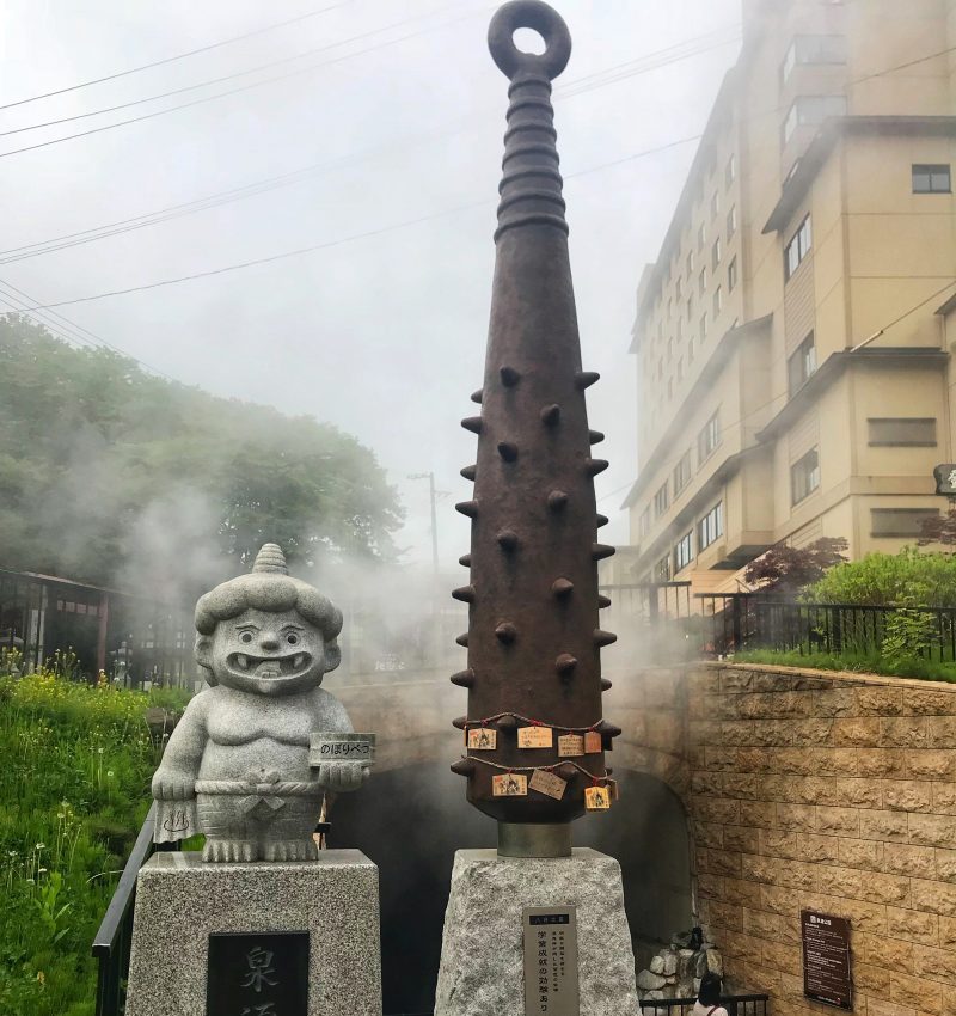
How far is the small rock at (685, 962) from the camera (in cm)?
897.7
